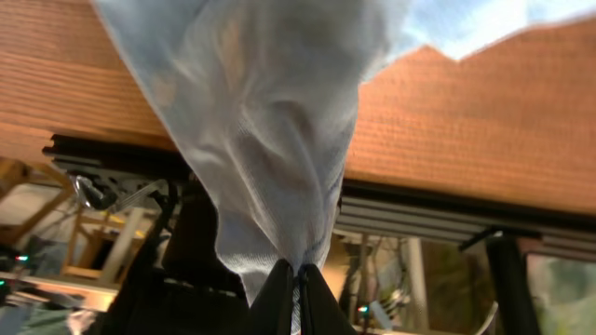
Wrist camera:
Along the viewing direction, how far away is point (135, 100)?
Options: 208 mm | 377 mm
208 mm
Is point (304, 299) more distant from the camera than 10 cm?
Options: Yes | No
No
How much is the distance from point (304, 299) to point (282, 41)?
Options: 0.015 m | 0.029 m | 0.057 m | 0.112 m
0.112 m
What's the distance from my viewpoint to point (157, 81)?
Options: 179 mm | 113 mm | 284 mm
179 mm
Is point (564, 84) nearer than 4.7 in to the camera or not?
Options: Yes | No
No
